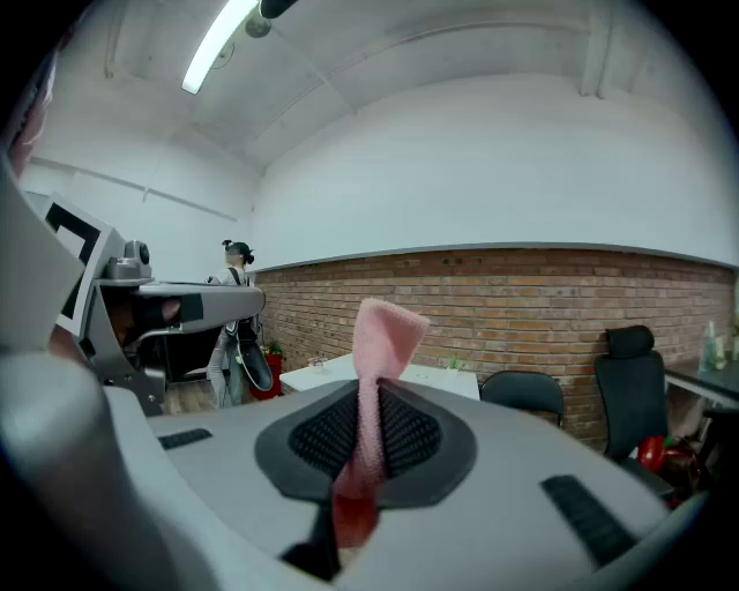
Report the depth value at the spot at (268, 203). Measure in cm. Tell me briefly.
The range from the camera to the spot at (268, 203) is 192.3 centimetres.
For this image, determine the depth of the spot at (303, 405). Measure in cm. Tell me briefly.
The distance from the camera to the spot at (303, 405) is 6.6 centimetres.
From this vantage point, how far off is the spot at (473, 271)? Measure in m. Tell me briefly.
The spot at (473, 271) lies at roughly 0.888 metres from the camera.
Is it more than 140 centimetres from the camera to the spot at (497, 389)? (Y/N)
N
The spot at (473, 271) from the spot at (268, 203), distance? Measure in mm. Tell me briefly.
As the crow flies, the spot at (473, 271) to the spot at (268, 203) is 2372 millimetres.
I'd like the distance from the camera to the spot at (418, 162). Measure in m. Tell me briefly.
The camera is separated from the spot at (418, 162) by 0.974 metres.
